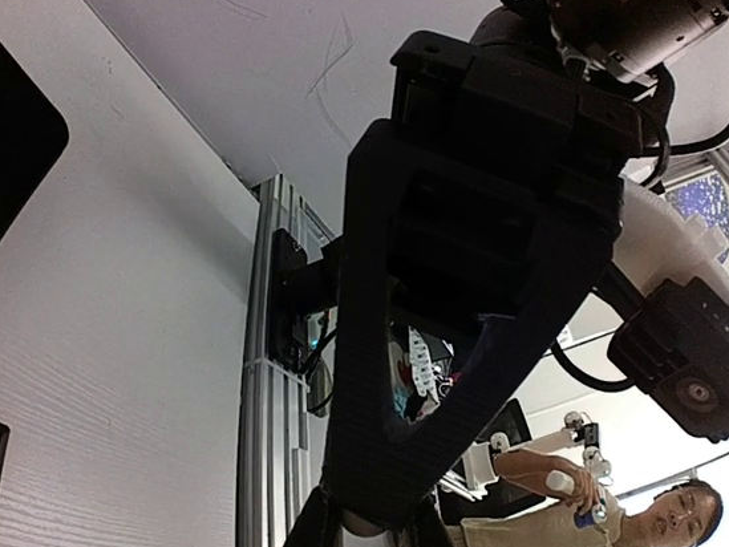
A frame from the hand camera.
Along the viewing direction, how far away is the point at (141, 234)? I'd say 38.4 centimetres.
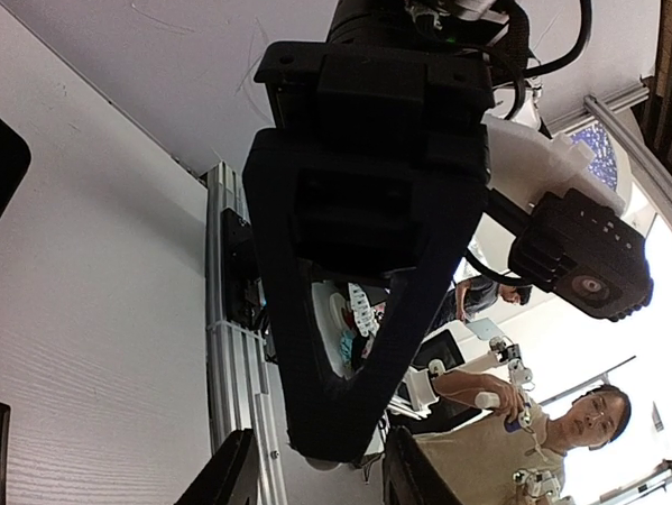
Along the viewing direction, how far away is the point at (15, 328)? I'd say 22.1 centimetres.
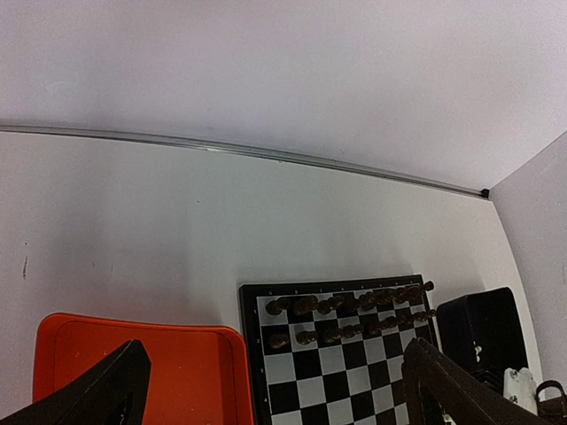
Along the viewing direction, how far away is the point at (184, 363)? I'd say 26.3 centimetres.
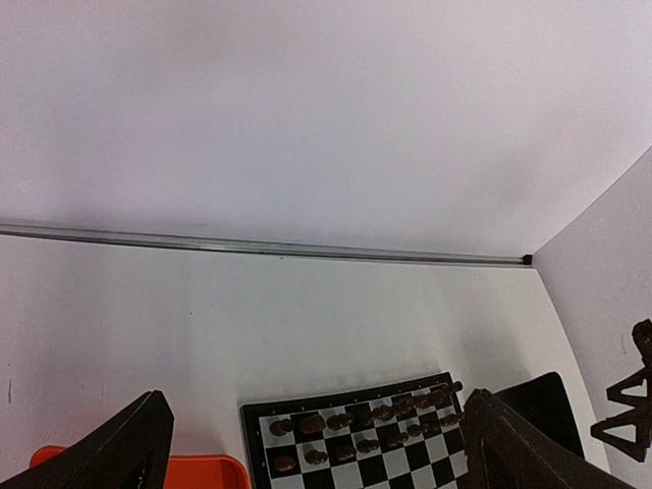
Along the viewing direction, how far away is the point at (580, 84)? I'd say 33.3 centimetres.
